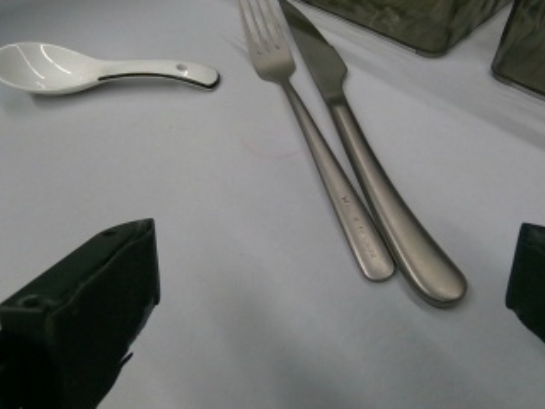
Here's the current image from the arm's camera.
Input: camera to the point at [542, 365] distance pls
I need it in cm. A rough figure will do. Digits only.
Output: 11
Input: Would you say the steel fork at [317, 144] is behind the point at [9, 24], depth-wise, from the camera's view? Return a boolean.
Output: false
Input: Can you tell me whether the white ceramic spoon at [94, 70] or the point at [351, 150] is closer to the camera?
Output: point at [351, 150]
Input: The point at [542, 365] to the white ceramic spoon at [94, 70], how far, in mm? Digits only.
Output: 262
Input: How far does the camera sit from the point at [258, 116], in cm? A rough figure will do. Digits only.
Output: 20
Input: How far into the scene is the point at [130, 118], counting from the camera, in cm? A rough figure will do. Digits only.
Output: 21
